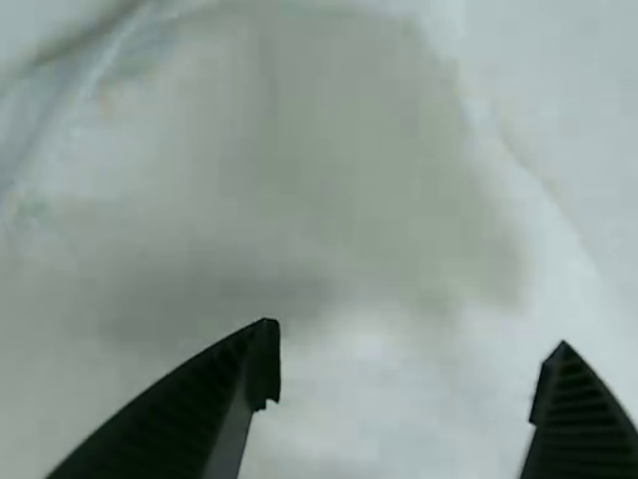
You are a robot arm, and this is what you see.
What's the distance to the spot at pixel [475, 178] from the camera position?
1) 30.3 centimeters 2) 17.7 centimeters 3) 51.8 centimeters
2
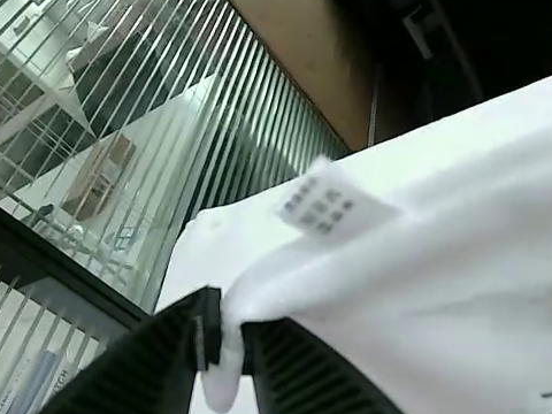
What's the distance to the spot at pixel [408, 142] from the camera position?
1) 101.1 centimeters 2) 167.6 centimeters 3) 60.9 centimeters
3
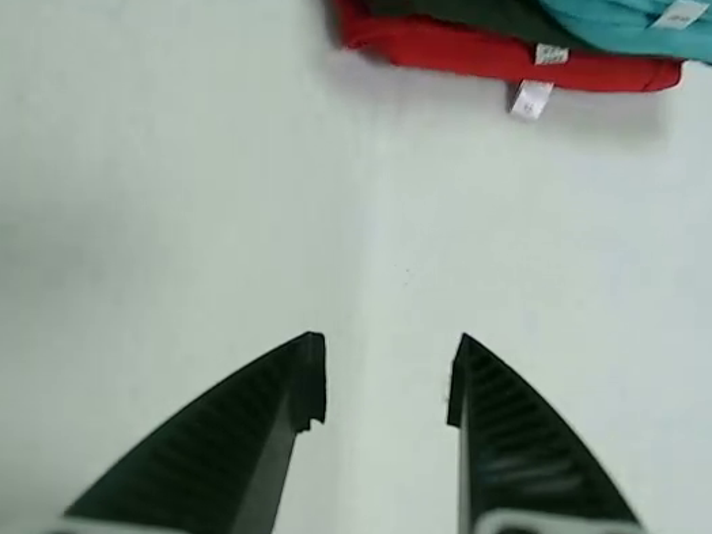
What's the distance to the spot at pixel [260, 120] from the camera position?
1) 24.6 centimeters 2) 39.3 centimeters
1
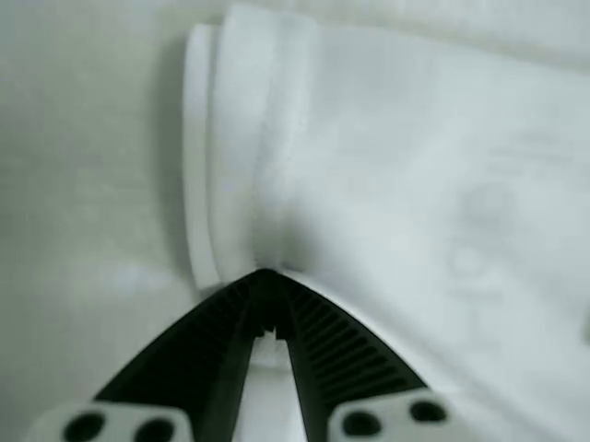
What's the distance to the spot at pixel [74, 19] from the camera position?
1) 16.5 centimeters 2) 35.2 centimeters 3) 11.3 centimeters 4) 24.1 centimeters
3
